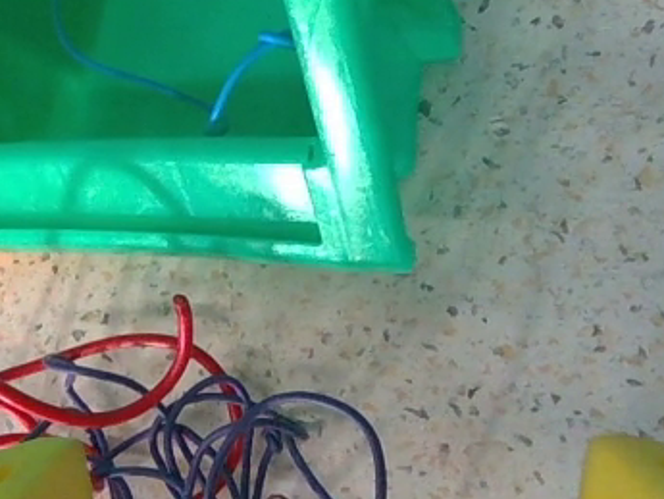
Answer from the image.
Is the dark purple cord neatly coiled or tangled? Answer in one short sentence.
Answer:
The dark purple cord is tangled.
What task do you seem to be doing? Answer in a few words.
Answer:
Putting cables into a bin
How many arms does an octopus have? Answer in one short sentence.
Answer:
An octopus has eight arms.
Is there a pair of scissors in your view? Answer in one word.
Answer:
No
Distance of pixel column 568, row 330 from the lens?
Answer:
~6.0 in
